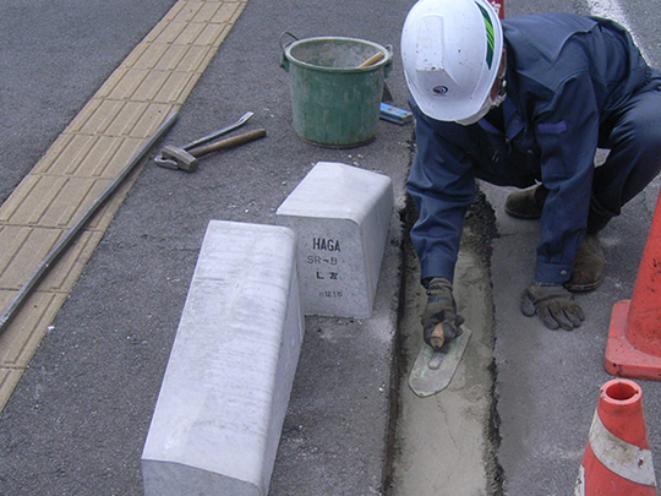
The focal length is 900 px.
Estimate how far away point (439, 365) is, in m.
3.070
